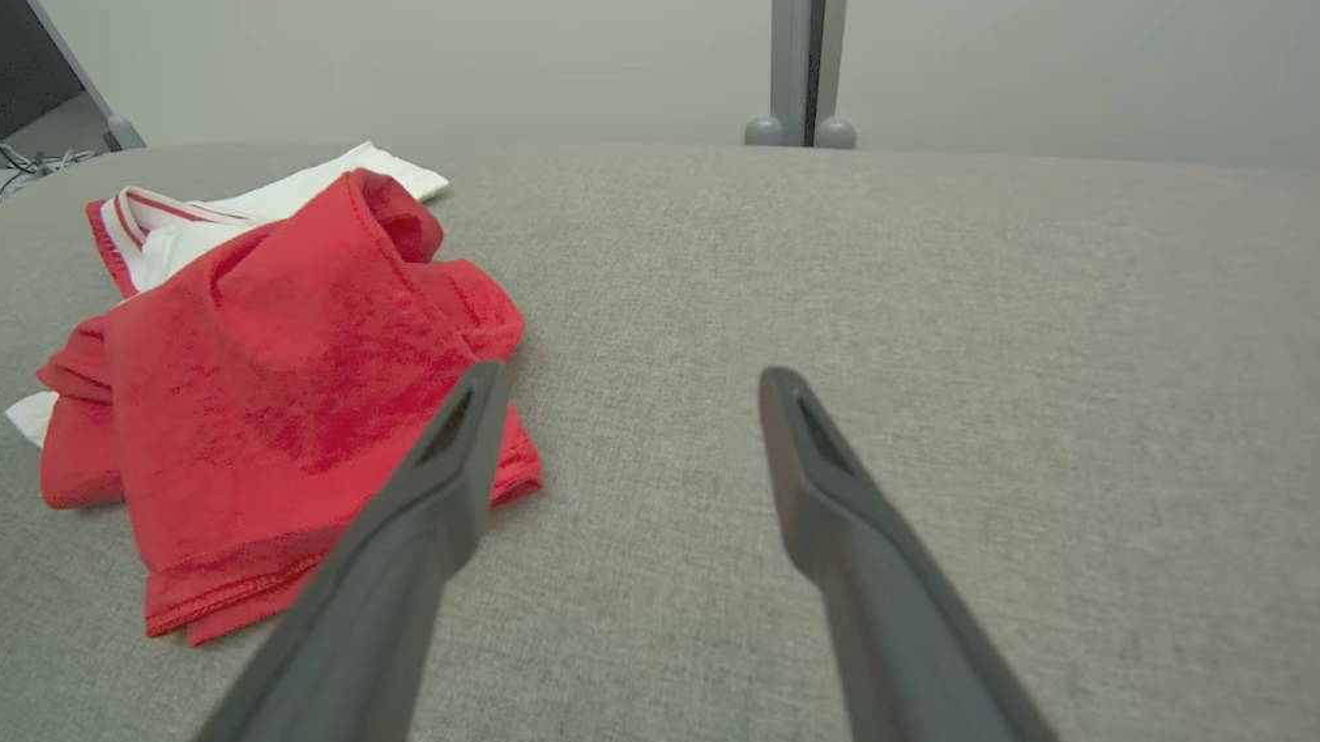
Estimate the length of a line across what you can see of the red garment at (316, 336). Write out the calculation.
Physical size ≈ 14.0 cm
Edges: (132, 514), (436, 222)
Size in pixels = sqrt((436 - 132)^2 + (514 - 222)^2) = 422 px
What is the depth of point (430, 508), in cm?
7.7
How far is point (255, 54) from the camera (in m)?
0.762
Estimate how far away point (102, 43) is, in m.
0.827
